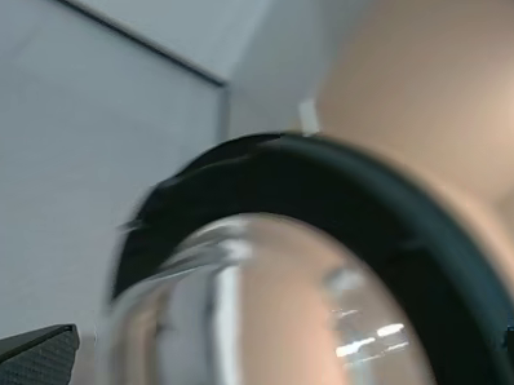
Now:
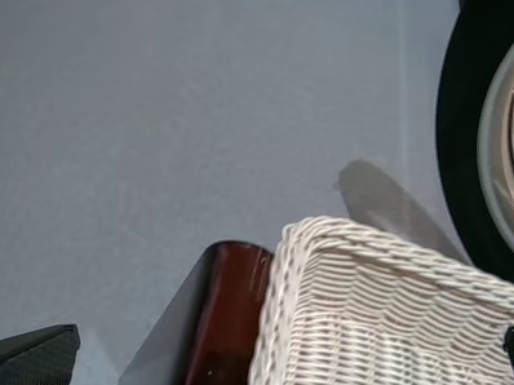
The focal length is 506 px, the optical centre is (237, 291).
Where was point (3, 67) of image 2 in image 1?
out of view
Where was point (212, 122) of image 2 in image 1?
out of view
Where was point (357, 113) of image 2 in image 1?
[88, 288]
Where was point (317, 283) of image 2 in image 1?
out of view
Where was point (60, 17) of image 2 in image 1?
out of view
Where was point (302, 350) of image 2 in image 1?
out of view
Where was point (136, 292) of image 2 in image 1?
out of view
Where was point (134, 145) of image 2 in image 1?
out of view
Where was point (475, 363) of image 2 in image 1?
out of view
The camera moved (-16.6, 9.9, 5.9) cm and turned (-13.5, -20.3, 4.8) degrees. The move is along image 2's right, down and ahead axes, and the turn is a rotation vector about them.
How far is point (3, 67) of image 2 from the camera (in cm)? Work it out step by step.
Match in image 1: out of view, so can't triangulate
Estimated depth ≈ 81.1 cm
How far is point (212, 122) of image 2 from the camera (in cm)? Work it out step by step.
Match in image 1: out of view, so can't triangulate
Estimated depth ≈ 84.4 cm
